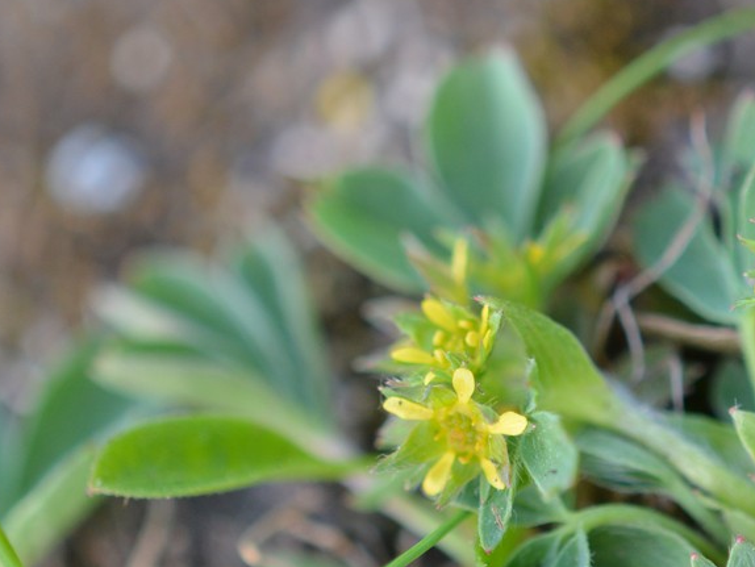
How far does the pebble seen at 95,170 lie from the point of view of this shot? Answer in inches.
4.6 in.
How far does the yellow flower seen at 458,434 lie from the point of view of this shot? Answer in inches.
3.0 in.
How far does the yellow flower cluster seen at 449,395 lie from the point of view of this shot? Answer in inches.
3.0 in.
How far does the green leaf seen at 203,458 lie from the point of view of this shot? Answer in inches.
3.4 in.
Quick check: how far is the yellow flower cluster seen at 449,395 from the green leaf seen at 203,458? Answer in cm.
1.8 cm.
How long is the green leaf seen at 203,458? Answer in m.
0.013 m.
